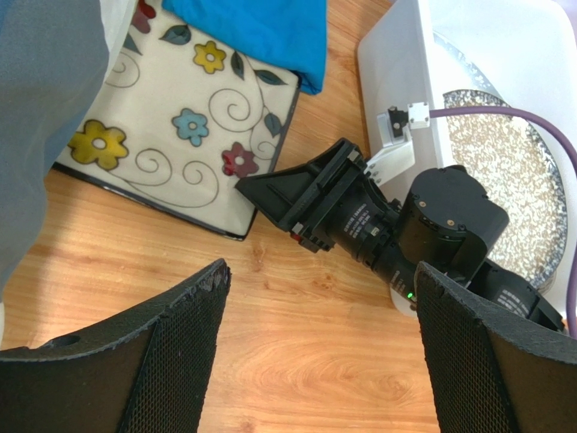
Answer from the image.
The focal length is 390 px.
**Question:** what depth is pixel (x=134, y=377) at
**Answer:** 0.078 m

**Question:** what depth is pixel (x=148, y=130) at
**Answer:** 0.380 m

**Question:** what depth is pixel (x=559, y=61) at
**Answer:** 0.517 m

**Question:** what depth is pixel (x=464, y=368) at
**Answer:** 0.092 m

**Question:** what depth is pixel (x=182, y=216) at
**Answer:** 0.384 m

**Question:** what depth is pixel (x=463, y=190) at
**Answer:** 0.260 m

